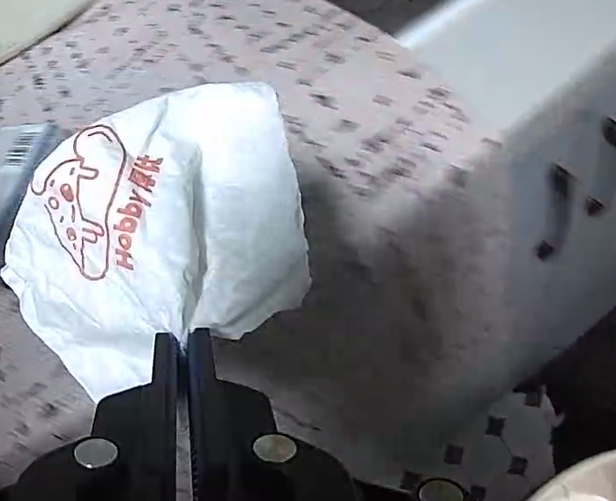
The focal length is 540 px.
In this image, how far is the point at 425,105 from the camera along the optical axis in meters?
0.267

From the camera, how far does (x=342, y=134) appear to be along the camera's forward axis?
0.274 m

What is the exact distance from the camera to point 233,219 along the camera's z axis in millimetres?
137

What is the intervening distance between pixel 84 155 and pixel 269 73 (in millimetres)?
197

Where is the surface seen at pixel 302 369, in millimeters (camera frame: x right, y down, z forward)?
(-1, 69, 312)

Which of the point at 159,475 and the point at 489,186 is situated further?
the point at 489,186

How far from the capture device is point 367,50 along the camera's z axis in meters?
0.292

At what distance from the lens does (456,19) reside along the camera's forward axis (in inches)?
11.30

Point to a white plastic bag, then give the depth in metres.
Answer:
(166, 237), 0.127 metres

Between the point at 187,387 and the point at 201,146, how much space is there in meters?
0.062

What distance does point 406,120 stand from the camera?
0.875 feet

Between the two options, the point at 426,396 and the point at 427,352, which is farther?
the point at 426,396

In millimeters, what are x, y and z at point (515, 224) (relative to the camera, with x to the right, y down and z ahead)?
(150, -16, 367)

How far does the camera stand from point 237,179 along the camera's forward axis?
0.139 meters

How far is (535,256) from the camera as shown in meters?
0.438

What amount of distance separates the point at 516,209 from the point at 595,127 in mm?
82

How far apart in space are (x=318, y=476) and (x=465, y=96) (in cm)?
23.2

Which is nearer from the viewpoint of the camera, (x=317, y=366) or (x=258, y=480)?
(x=258, y=480)
